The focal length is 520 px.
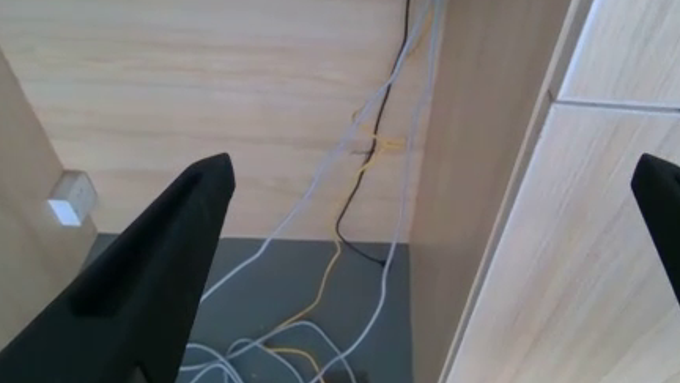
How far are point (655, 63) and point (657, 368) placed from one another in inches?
18.06

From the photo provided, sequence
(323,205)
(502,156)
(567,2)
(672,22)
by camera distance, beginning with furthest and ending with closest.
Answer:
(323,205)
(502,156)
(567,2)
(672,22)

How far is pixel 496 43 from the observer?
1.601 ft

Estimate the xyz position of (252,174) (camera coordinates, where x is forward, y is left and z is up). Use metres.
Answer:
(1.113, 0.172, 0.032)

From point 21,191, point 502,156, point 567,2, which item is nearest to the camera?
point 567,2

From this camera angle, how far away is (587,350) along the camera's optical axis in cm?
58.2

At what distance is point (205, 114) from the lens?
1016 mm

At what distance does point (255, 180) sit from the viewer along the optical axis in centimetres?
112.8

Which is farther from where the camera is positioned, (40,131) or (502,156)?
(40,131)

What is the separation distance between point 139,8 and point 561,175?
738 mm

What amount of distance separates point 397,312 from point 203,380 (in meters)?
0.399

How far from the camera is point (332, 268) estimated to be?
1.186 metres

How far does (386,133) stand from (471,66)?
1.315 feet

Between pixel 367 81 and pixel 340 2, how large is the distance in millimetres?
146

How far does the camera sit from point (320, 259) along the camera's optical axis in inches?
47.36

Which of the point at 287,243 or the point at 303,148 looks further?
the point at 287,243

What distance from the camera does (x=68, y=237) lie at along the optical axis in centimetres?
115.8

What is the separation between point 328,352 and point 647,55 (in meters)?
0.897

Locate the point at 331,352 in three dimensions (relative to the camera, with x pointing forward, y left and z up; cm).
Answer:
(107.5, 1.3, -32.4)

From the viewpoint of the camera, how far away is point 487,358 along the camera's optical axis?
0.615 m

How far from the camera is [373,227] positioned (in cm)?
119.6

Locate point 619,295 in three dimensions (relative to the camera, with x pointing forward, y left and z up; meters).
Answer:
(0.493, -0.273, -0.102)
